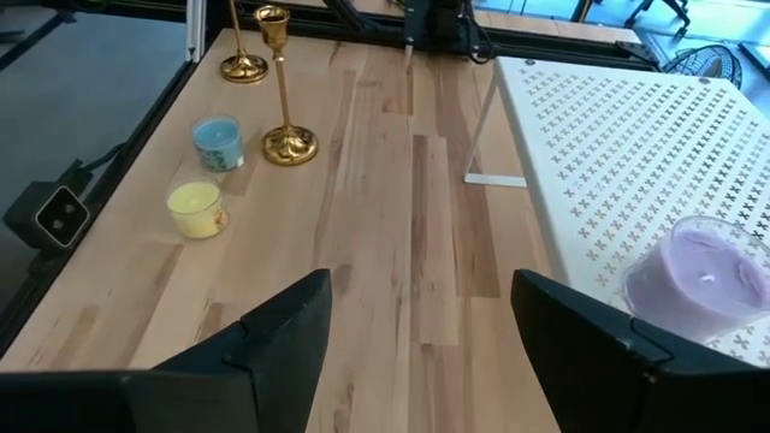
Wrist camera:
left-right and up-down from the tool axis to the purple candle at pixel (696, 284) ... right: 5.0 inches; down: 1.4 inches
the tall brass candle stick holder at pixel (290, 142) left-right offset from the gripper axis ... left: 5.2 inches
the small blue candle at pixel (218, 140) lateral side relative to the gripper ... left
the tall brass candle stick holder at pixel (290, 142) approach depth from the gripper tips ... 14.4 inches
the purple candle at pixel (696, 284) along-axis offset from the fingertips ... 2.3 inches
the small blue candle at pixel (218, 140) axial distance ahead of gripper ... 13.0 inches
